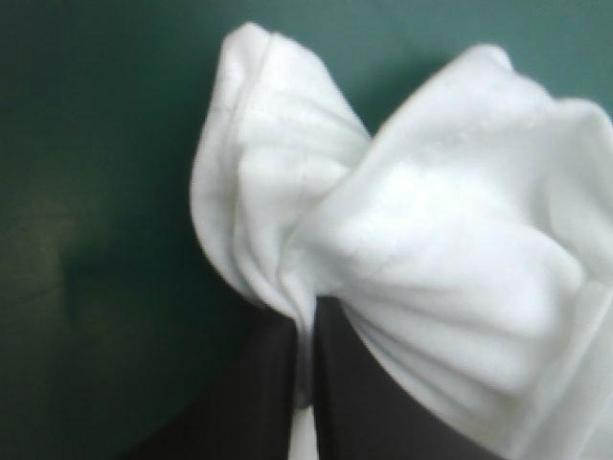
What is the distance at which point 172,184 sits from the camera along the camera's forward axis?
4.41 inches

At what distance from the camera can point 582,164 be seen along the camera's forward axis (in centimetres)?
10.9

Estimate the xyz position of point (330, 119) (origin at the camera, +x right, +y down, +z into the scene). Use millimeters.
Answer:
(6, -20, 107)

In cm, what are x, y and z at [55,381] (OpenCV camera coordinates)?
(-6.3, 4.5, 12.2)

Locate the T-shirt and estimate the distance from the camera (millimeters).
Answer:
[432,260], 109 millimeters

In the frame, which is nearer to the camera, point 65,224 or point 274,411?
point 274,411

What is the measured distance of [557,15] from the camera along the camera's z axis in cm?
10.9

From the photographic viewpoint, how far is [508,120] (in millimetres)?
106

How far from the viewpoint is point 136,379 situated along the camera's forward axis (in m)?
0.124

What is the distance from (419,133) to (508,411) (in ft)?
0.246

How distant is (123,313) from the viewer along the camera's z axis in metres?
0.119

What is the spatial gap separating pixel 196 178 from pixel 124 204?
2.0 centimetres

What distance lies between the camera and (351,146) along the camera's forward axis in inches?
4.24

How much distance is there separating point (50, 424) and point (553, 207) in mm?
139

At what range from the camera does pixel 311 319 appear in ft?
0.347

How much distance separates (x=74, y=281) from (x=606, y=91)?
0.136 meters
